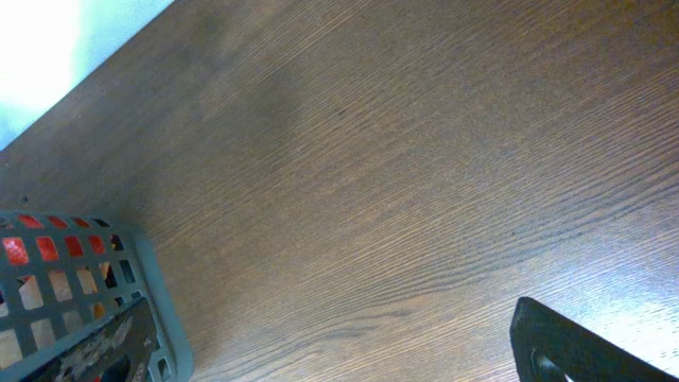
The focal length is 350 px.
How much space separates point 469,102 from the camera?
0.303m

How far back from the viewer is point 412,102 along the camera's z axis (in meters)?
0.317

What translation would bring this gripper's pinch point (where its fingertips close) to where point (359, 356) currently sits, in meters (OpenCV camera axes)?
(0.022, 0.124, 0.233)

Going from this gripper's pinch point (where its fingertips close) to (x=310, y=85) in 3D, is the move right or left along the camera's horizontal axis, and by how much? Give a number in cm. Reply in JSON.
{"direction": "left", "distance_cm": 2.6}

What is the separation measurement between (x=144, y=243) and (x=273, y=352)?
195mm

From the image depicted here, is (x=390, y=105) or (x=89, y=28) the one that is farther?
(x=89, y=28)

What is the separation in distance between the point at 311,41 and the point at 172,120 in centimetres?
18.5

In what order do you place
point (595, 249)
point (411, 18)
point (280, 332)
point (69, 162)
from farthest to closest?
point (69, 162) > point (280, 332) > point (411, 18) > point (595, 249)

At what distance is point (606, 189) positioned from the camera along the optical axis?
0.272 m

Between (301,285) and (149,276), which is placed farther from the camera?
(149,276)

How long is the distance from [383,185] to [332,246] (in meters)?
0.078

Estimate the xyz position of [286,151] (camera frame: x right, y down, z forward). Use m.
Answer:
(-0.051, -0.039, 0.353)

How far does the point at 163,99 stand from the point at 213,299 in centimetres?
23.7

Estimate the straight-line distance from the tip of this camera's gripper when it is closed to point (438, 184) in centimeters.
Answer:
23.7

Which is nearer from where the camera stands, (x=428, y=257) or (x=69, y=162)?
(x=428, y=257)

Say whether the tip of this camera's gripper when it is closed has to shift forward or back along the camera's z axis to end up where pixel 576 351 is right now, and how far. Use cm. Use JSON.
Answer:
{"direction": "back", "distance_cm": 2.7}

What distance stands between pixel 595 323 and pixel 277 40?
1.265 ft

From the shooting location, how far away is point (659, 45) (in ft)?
0.865

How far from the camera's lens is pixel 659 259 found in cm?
26.1

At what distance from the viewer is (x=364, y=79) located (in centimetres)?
33.1

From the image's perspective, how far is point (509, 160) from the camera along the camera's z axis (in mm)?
293

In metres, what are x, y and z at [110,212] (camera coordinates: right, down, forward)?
(-0.278, 0.028, 0.421)

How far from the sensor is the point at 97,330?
7.2cm

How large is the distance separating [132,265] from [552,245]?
1.342 feet

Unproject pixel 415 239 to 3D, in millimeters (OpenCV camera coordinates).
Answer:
(72, 45, 315)

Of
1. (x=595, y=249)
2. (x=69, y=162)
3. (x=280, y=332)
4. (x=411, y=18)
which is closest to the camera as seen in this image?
(x=595, y=249)

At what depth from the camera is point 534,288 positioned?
11.25 inches
